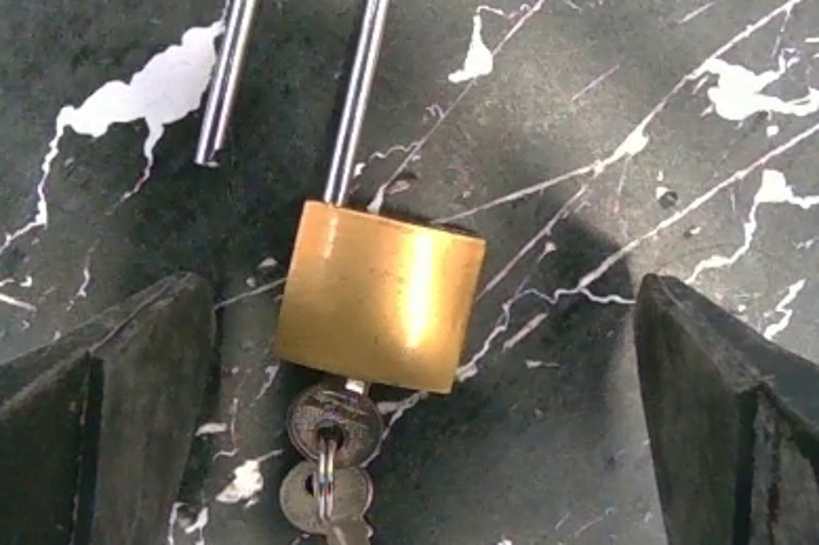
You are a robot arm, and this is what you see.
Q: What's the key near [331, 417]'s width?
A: Close to 1.6 cm.
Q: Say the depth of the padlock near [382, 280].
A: I'd estimate 14.3 cm.
